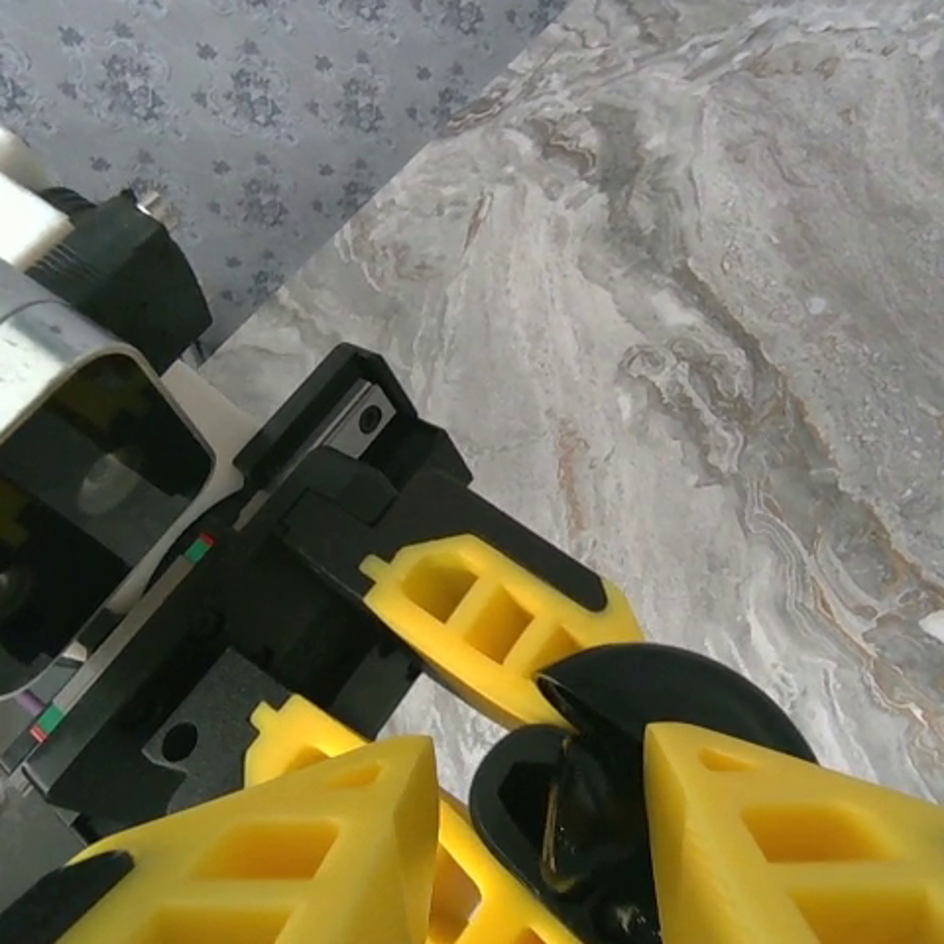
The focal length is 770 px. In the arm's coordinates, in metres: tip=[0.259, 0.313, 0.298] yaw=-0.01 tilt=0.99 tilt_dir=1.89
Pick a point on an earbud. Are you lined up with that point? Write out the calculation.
Earbud: at (590, 846)
Going straight down, the gripper lands at: (573, 771)
Error right in the image: about 0.002 m
Error up in the image: about -0.009 m
Image right, in the arm's axes = (cos(yaw), sin(yaw)) = (cos(-0.01), sin(-0.01)) = (1.000, -0.010)
Image up, in the arm's axes = (-sin(yaw), cos(yaw)) = (0.010, 1.000)
Move = error right * image right + error up * image up = 0.002 * (1.000, -0.010) + (-0.009) * (0.010, 1.000) = (0.002, -0.009) m
Target = tip + move = (0.259, 0.313) + (0.002, -0.009) = (0.261, 0.304) m
Distance to move = sqrt(0.002^2 + (-0.009)^2) = 0.009 m
Lined up (within 0.02 m)? 0.009 < 0.02, so yes
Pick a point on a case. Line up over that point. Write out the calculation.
Case: at (685, 693)
Going straight down, the gripper lands at: (573, 771)
Error right in the image: about 0.017 m
Error up in the image: about 0.008 m
Image right, in the arm's axes = (cos(yaw), sin(yaw)) = (cos(-0.01), sin(-0.01)) = (1.000, -0.010)
Image up, in the arm's axes = (-sin(yaw), cos(yaw)) = (0.010, 1.000)
Move = error right * image right + error up * image up = 0.017 * (1.000, -0.010) + 0.008 * (0.010, 1.000) = (0.017, 0.008) m
Target = tip + move = (0.259, 0.313) + (0.017, 0.008) = (0.276, 0.321) m
Distance to move = sqrt(0.017^2 + 0.008^2) = 0.019 m
Lined up already (within 0.02 m)? 0.019 < 0.02, so yes
